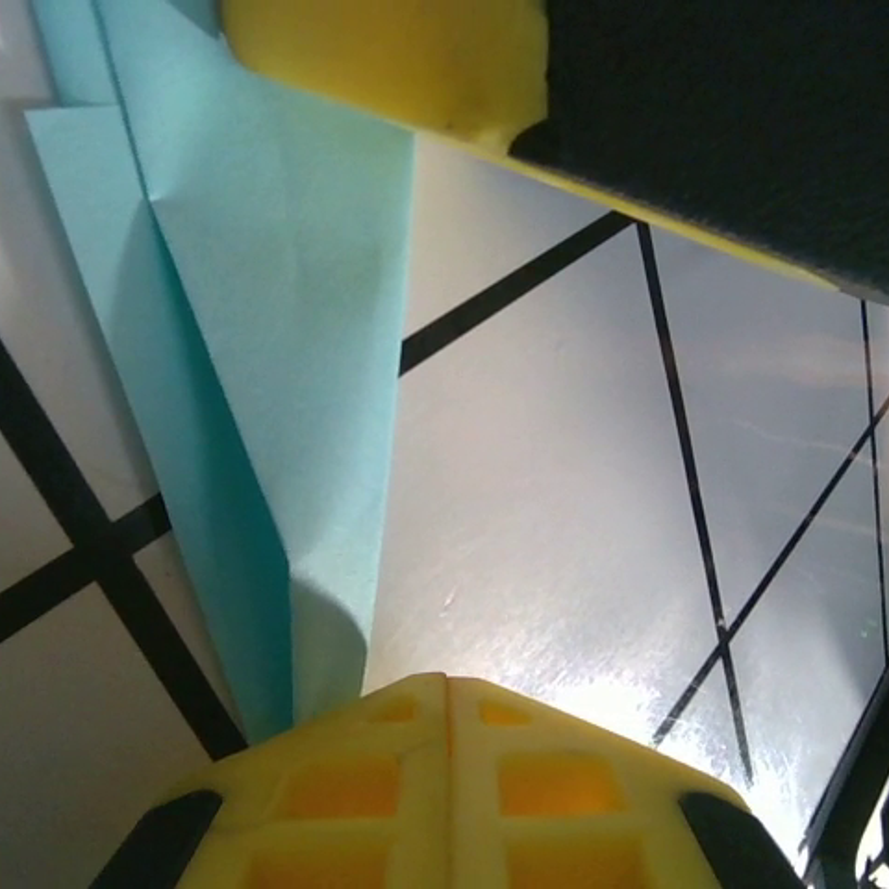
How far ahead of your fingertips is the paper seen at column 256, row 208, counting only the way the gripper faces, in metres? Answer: Approximately 0.011 metres.
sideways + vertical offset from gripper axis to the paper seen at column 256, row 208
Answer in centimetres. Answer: 2.0 centimetres left; 6.1 centimetres up.
